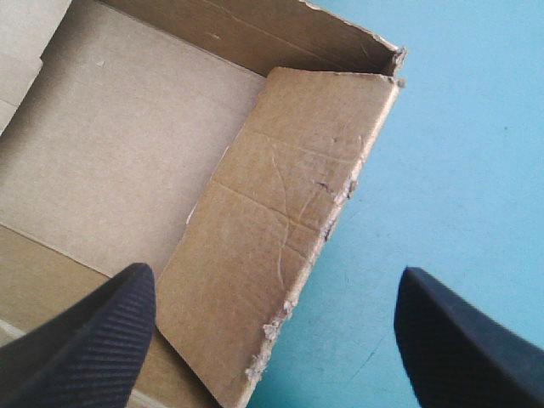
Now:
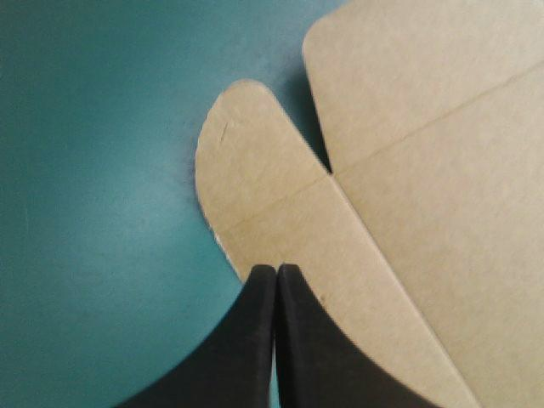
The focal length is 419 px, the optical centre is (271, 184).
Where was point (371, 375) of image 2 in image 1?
on the gripper
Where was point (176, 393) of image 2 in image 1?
on the gripper
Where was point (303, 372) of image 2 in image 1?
on the gripper
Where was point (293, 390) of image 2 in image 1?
on the gripper
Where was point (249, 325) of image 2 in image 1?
on the gripper
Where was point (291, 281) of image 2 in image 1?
on the gripper
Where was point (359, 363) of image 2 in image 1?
on the gripper
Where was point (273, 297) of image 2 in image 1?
on the gripper
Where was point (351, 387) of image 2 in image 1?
on the gripper
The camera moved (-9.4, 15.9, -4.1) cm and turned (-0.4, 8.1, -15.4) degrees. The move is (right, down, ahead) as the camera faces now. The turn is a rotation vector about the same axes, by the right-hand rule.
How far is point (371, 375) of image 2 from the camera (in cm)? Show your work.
Match in image 1: it moves with the camera, so can't triangulate
Depth: about 6.9 cm
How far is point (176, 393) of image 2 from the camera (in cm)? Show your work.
Match in image 1: it moves with the camera, so can't triangulate
Depth: about 6.2 cm
